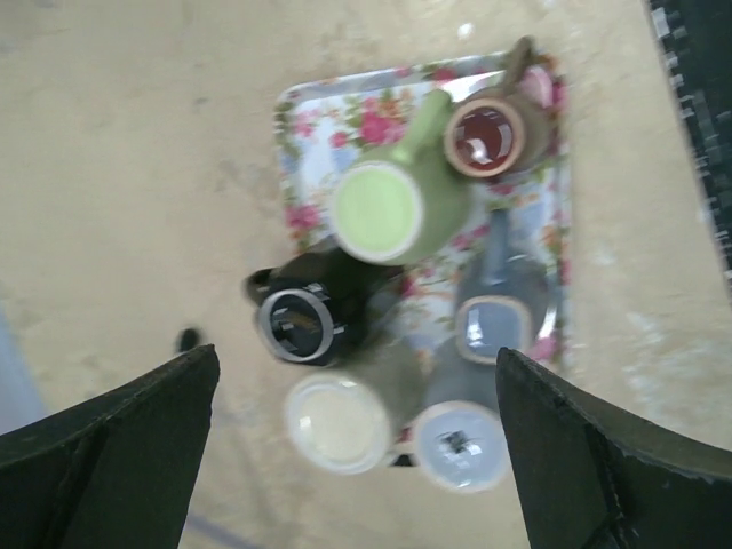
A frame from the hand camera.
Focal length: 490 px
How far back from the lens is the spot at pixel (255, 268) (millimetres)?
443 mm
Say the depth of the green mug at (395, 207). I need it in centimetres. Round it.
27 cm
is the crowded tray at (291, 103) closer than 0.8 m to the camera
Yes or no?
yes
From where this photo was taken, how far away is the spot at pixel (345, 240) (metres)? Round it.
0.29 m
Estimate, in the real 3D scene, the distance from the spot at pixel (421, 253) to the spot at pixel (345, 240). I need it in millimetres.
46 mm
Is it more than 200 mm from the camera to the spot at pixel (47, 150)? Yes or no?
yes
